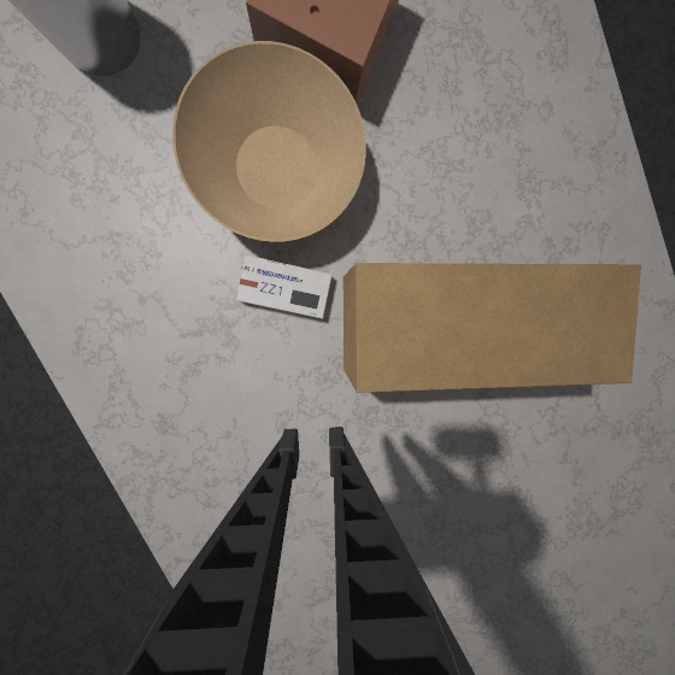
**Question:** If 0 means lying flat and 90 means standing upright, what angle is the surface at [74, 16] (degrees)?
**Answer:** about 89°

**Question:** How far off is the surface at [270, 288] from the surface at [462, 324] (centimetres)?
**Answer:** about 19.5 cm

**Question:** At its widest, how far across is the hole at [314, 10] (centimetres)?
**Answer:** about 0.8 cm

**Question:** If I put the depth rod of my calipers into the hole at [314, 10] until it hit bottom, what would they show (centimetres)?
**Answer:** about 0.4 cm

